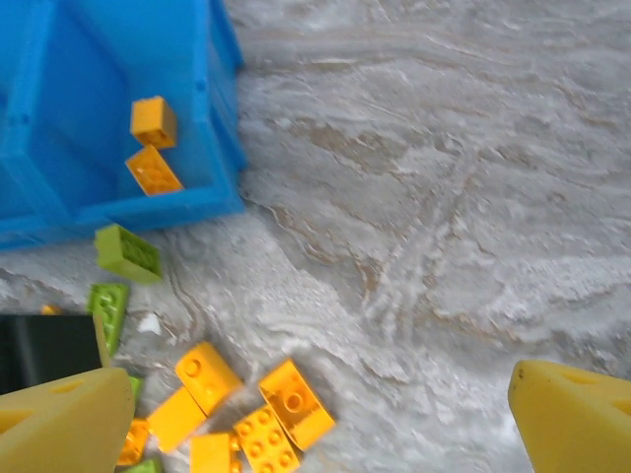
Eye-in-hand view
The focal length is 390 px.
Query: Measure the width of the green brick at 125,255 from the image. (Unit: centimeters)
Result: 4
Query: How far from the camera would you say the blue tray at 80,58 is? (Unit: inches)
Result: 14
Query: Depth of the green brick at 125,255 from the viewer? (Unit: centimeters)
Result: 31
